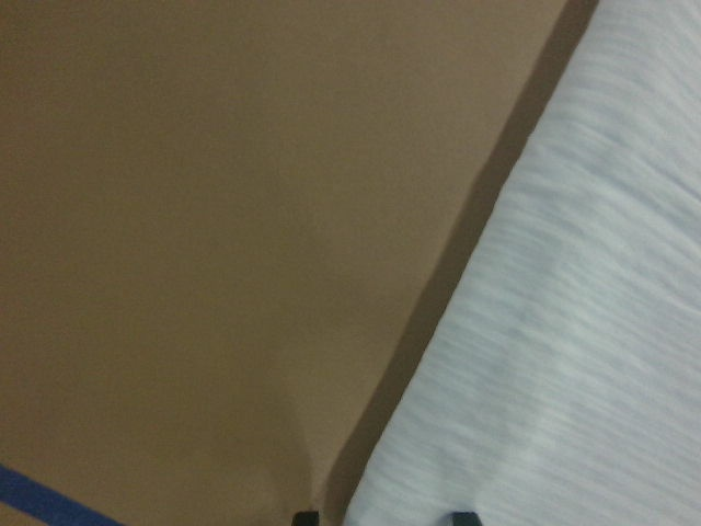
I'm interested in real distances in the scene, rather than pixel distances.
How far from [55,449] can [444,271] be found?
0.415ft

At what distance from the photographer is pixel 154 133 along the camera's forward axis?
147 mm

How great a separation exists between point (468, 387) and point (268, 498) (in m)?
0.069

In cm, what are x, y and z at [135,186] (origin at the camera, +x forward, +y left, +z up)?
(14.7, 6.2, 2.3)

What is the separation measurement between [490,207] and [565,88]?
4.0cm

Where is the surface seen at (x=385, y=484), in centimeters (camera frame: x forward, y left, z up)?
(15.1, -1.0, -6.5)

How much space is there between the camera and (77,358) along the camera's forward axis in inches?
5.81

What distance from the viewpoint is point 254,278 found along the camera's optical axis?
5.95 inches

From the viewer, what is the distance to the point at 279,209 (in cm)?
15.1

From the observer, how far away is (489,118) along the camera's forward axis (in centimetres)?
15.5

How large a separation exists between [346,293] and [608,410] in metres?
0.089

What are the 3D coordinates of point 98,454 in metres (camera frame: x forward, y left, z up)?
(0.149, 0.074, -0.055)

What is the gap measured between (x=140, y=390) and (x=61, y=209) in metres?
0.057

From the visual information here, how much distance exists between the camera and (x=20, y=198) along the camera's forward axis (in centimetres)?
14.4

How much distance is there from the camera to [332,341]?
0.154 m

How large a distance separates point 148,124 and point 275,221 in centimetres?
4.6

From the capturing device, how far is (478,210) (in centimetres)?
15.6

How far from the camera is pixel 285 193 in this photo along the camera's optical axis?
0.151 m
